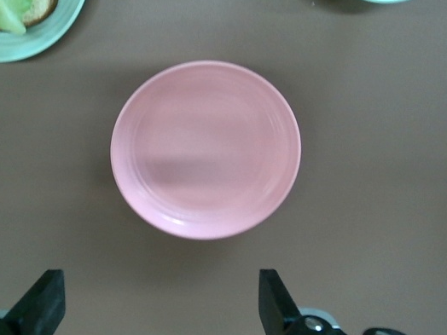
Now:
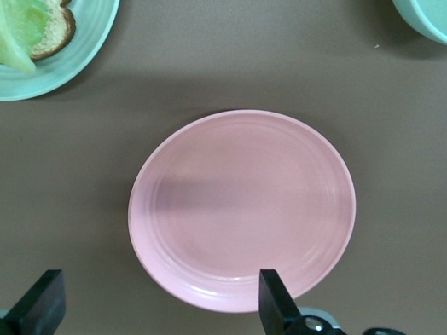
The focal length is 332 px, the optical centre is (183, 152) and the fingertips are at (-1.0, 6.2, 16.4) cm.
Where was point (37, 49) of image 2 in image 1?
[26, 17]
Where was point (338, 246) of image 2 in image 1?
[289, 177]
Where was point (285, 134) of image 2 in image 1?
[239, 83]
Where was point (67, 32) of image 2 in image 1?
[51, 2]
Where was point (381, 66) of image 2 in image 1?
[318, 21]
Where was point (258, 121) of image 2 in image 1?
[215, 72]
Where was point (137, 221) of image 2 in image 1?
[120, 165]
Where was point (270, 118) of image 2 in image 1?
[224, 67]
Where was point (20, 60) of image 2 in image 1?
[13, 23]
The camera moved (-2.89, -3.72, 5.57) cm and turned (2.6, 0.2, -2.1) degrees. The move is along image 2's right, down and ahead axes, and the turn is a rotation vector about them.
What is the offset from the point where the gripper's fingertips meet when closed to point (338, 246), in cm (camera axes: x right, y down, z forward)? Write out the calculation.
Same point in image 1: (289, 177)
Lens distortion: small
With the camera's turn undone = (289, 177) rotated by (-2.6, -0.2, 2.1) degrees = (287, 196)
Shift in x = 287 - 338 = -51 px
Pixels from centre = 287 - 183 = 104 px
Depth = (focal length * move right - pixels from centre * move ahead) / shift = (332 * (-2.89) - 104 * 5.57) / (-51) = (-959.48 - 579.28) / (-51) = -1538.76 / (-51) = 30.2 cm
Right of the camera ≈ 14.2 cm
Down from the camera ≈ 8.7 cm
Offset = (right, down, depth) - fingertips = (14.2, 8.7, 30.2) - (-1.0, 6.2, 16.4) = (15.2, 2.5, 13.8) cm
Would the fingertips close on that exact spot? no
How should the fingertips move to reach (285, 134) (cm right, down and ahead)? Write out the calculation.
Same point in image 1: (239, 83)
Lens distortion: small
With the camera's turn undone = (239, 83) rotated by (-2.6, -0.2, 2.1) degrees = (240, 101)
Shift in x = 240 - 285 = -45 px
Pixels from centre = 240 - 183 = 57 px
Depth = (focal length * move right - pixels from centre * move ahead) / shift = (332 * (-2.89) - 57 * 5.57) / (-45) = (-959.48 - 317.49) / (-45) = -1276.97 / (-45) = 28.4 cm
Right of the camera = (x - centre x) * depth / focal length = (285 - 183) * 28.4 / 332 = 8.7 cm
Down from the camera = (y - centre y) * depth / focal length = (134 - 152) * 28.4 / 332 = -1.5 cm
Offset = (right, down, depth) - fingertips = (8.7, -1.5, 28.4) - (-1.0, 6.2, 16.4) = (9.7, -7.7, 12.0) cm
Would the fingertips close on that exact spot? no
